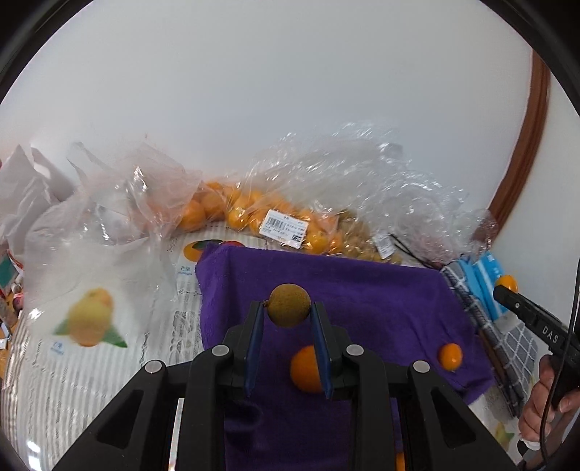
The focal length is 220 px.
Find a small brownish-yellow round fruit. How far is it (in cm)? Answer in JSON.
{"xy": [289, 303], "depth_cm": 11.8}
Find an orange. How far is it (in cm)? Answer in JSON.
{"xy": [305, 375], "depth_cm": 14.9}
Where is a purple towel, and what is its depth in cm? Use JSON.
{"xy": [401, 313], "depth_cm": 25.4}
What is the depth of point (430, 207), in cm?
38.4
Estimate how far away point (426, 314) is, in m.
0.252
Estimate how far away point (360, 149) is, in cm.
32.9
